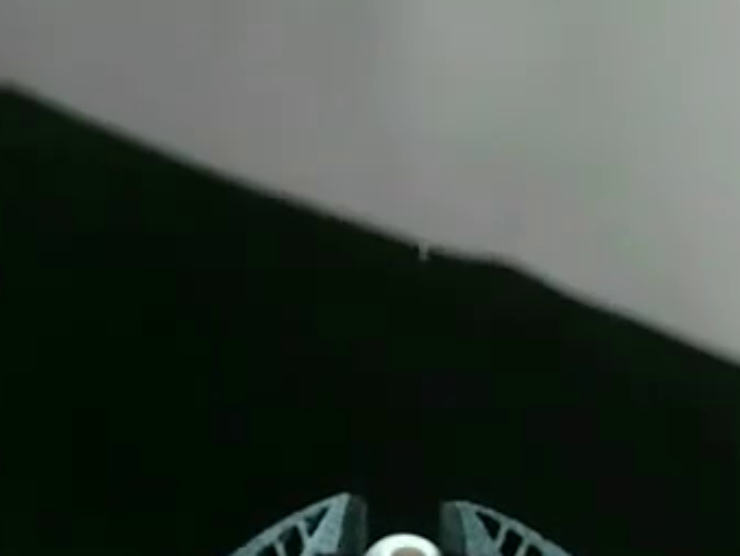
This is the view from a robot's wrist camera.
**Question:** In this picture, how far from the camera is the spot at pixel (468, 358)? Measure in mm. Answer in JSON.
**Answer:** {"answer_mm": 455}

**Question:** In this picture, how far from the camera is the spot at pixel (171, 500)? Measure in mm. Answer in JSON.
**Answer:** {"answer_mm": 416}

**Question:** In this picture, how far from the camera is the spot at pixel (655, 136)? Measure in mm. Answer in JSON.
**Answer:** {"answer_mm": 393}

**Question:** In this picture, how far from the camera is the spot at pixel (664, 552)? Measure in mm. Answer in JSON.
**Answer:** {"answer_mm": 367}

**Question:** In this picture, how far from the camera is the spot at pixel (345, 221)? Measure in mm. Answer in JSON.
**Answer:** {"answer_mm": 552}

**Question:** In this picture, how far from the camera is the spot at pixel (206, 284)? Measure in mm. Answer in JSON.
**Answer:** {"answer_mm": 517}

